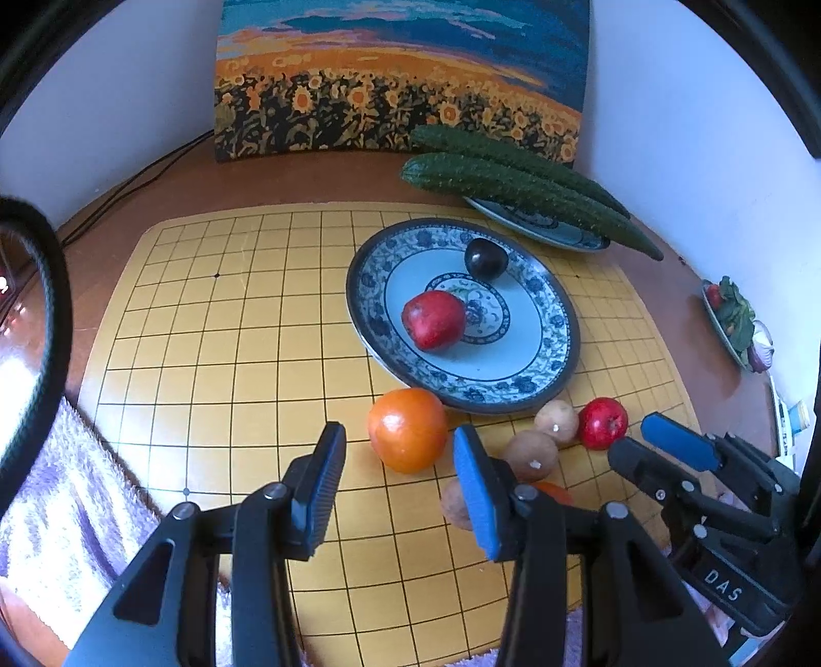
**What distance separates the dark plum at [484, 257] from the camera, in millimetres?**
189 mm

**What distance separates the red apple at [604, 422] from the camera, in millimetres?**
138 mm

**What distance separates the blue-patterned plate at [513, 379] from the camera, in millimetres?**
167 mm

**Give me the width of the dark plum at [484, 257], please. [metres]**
0.028 m

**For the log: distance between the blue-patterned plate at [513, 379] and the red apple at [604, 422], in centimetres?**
5.8 cm

